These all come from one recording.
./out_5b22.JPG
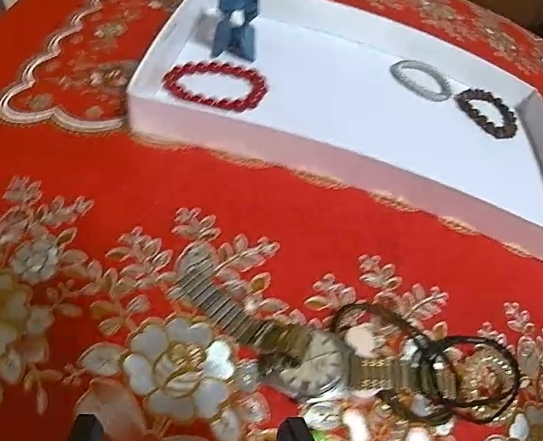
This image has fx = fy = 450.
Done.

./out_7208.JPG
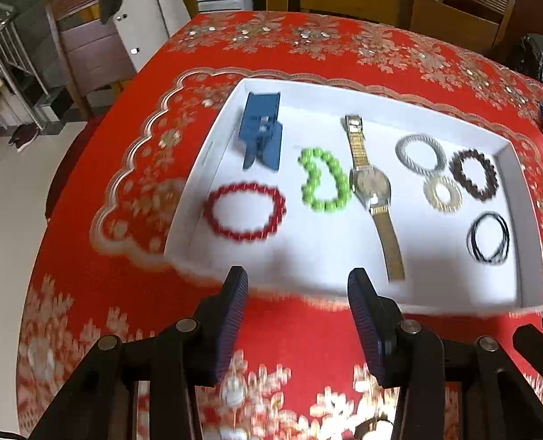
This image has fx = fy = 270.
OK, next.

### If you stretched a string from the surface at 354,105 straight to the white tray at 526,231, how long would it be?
Around 23.9 centimeters, point to point.

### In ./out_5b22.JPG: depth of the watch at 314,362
Around 19.3 centimeters.

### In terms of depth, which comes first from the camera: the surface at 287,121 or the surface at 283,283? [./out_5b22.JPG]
Looks like the surface at 283,283.

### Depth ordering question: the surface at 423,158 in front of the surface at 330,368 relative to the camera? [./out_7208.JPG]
Nope

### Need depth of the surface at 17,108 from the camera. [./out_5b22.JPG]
I'd say 27.7 centimeters.

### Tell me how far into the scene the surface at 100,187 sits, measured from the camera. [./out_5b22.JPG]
It's about 24.3 centimeters away.

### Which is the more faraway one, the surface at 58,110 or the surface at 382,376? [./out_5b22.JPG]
That's the surface at 58,110.

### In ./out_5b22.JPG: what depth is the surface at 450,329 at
Roughly 23.5 centimeters.

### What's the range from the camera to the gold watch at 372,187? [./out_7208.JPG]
Looks like 23.1 centimeters.

